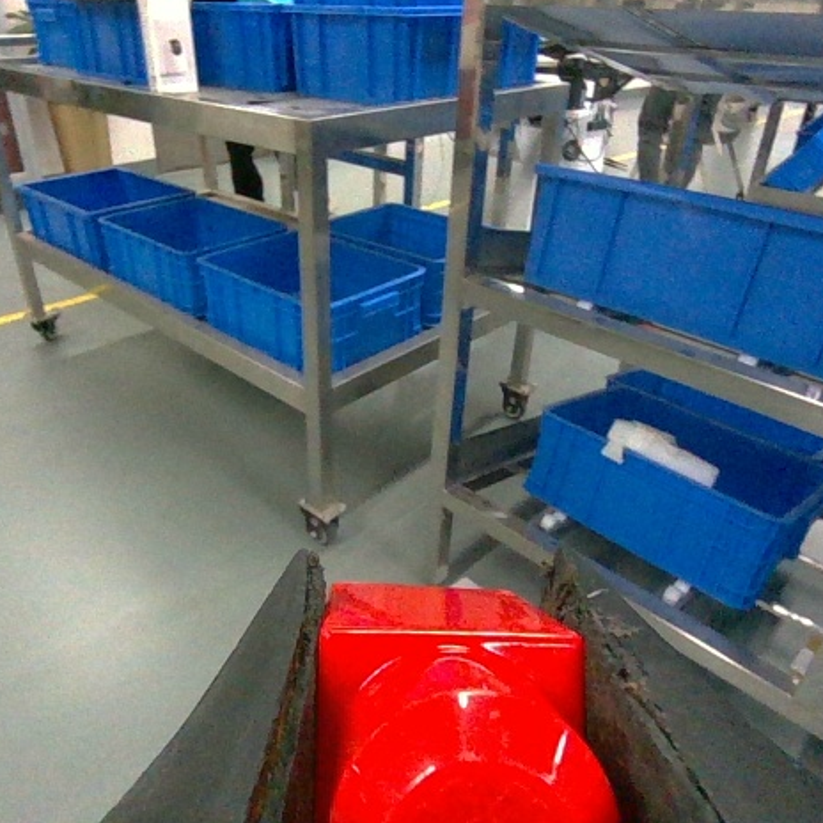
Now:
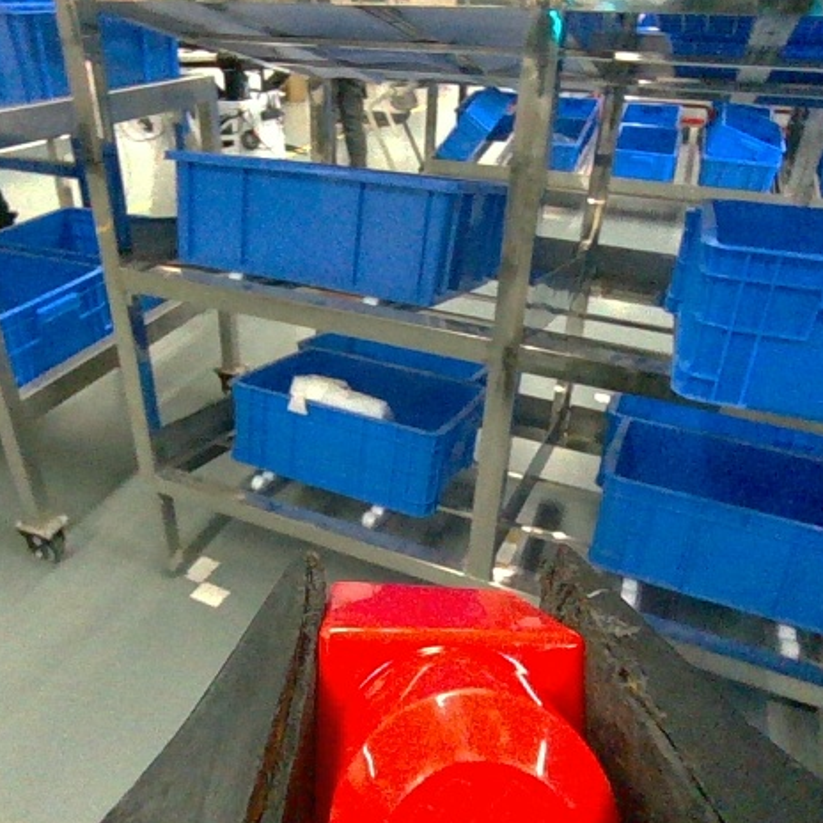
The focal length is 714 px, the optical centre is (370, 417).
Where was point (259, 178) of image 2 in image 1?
[639, 203]
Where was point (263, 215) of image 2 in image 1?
[633, 245]
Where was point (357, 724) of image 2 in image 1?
on the gripper
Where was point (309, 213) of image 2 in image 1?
[692, 250]
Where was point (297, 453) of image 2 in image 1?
[599, 501]
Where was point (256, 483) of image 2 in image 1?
[546, 522]
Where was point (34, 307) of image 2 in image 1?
[359, 301]
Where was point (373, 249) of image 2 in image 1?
[766, 301]
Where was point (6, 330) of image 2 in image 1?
[333, 319]
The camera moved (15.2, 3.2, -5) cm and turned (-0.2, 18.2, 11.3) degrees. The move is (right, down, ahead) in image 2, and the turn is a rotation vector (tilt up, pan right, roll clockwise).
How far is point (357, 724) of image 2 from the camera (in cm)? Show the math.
In image 1: it moves with the camera, so can't triangulate
Estimated depth ~ 7.5 cm
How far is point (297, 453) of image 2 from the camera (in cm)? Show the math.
In image 1: (599, 501)
Lens distortion: small
Without the rotation = (599, 501) rotated by (0.2, -18.2, -11.3) degrees = (377, 472)
Parallax in x = 377 - 297 = 80 px
Pixels from centre = 377 - 370 = 7 px
Depth = (focal length * move right - pixels from centre * move ahead) / parallax = (714 * 15.2 - 7 * (-5)) / 80 = (10852.8 - (-35)) / 80 = 10887.8 / 80 = 136.1 cm
